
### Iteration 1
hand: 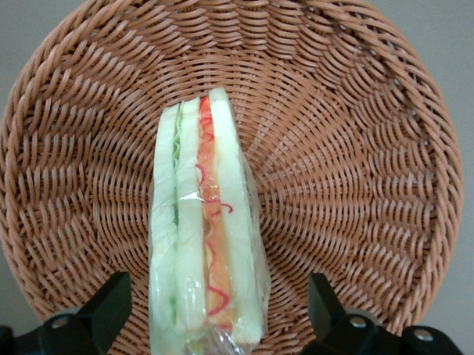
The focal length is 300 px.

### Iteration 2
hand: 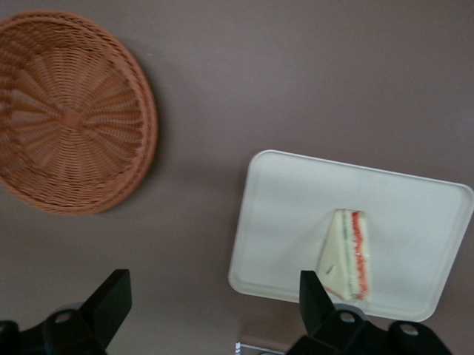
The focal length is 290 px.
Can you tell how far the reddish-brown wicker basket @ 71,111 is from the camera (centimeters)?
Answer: 45.4
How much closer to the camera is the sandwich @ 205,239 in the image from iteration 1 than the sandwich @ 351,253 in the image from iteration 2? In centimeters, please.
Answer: 30.5
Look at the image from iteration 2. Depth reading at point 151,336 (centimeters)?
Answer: 55.9
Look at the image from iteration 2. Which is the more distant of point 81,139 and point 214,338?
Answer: point 214,338
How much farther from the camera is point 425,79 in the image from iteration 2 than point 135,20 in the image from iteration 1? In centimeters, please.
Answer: 25.4
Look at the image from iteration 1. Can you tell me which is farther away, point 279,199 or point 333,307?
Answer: point 279,199
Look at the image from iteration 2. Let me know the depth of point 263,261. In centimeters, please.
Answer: 51.4
